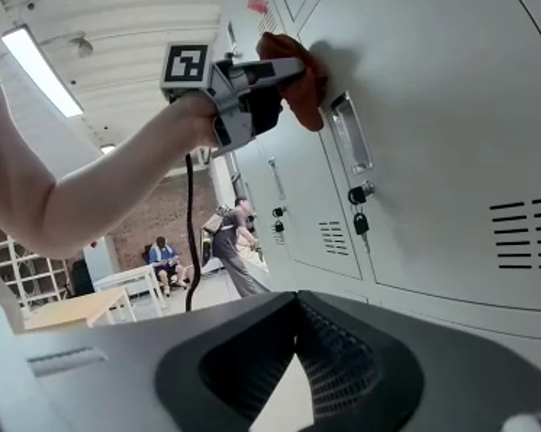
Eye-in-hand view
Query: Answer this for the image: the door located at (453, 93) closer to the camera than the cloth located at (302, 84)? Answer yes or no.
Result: yes
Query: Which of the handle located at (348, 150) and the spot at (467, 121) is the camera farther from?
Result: the handle located at (348, 150)
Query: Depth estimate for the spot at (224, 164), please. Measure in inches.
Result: 153 inches
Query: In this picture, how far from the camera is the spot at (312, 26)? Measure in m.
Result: 0.25 metres
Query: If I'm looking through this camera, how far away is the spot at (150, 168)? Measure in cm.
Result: 26 centimetres
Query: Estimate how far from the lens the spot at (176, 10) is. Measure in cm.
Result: 130 centimetres
